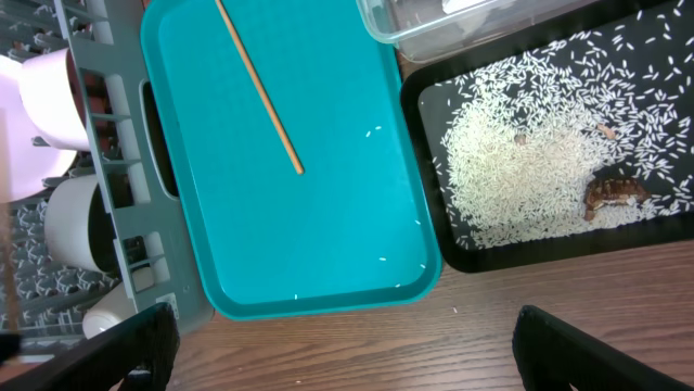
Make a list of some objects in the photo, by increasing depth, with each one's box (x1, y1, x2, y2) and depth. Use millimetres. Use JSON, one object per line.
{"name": "black tray", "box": [401, 0, 694, 273], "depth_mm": 280}
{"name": "brown toy animal", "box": [584, 178, 651, 222], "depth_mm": 292}
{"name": "white cup", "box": [44, 175, 117, 273], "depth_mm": 352}
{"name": "white cup", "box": [18, 49, 90, 151], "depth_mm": 356}
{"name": "white cup", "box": [82, 267, 154, 339], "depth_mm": 379}
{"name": "teal plastic tray", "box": [141, 0, 441, 319], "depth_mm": 382}
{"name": "gray dish rack", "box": [0, 0, 214, 356], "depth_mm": 410}
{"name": "pink plate", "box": [0, 55, 77, 202], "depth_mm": 431}

